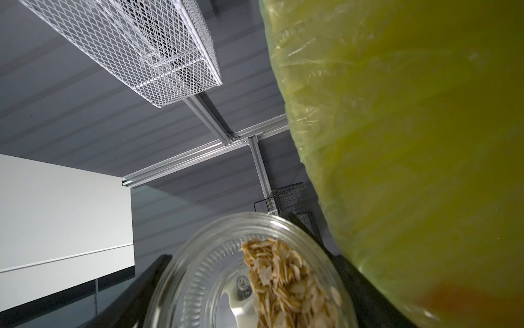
the lid at <186, 299> relative to gripper: 31 millimeters to the left, 2 millimeters down, 14 millimeters back
